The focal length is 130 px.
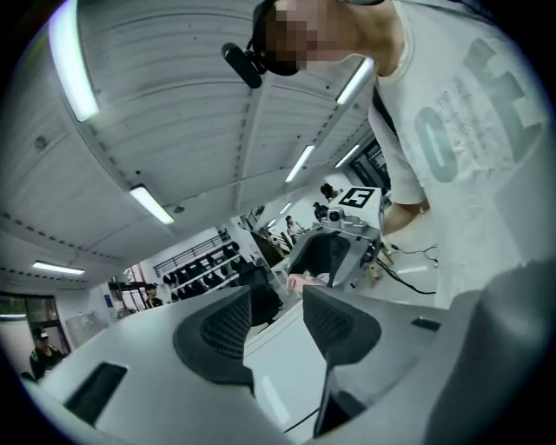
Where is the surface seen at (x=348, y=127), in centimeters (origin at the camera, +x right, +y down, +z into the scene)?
(220.7, -292.7, 322.7)

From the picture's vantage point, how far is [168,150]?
1318 millimetres

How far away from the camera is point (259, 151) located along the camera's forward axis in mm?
2465

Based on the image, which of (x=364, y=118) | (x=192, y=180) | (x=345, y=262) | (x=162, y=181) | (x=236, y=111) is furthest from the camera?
(x=364, y=118)

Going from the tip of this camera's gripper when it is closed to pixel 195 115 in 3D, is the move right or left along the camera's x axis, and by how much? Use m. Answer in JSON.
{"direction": "left", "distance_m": 0.972}

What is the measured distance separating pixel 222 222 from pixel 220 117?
3.04 m

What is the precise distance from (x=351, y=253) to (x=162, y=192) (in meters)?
2.74

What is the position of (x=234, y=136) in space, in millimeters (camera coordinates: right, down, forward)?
(-663, -1352, 1811)

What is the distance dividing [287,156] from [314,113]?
1.26 metres

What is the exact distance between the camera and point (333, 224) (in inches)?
8.57

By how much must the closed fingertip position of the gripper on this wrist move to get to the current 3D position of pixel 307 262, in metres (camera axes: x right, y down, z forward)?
(0.041, 0.011, 0.094)

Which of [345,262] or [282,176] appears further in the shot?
[282,176]

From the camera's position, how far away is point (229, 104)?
1.28 m

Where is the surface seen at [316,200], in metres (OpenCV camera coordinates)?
(1.470, -0.816, 4.722)

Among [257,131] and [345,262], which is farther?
[257,131]

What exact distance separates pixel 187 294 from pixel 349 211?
3.59 metres

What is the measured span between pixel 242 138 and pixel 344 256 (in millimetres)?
2366

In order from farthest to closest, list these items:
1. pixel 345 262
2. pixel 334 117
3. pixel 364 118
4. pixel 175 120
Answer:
pixel 364 118 → pixel 334 117 → pixel 175 120 → pixel 345 262

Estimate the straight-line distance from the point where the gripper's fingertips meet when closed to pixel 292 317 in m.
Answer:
0.70

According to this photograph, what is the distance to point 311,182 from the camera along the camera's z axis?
4.88m

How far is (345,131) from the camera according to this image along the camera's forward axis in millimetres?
3404

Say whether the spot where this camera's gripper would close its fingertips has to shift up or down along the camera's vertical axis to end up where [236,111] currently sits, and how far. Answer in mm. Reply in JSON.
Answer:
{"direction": "up", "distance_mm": 1550}

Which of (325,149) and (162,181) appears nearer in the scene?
(162,181)

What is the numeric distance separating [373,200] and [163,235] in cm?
428.1

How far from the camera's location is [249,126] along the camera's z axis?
1.65 metres

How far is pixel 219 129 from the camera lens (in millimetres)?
1529

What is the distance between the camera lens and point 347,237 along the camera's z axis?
18.5 centimetres
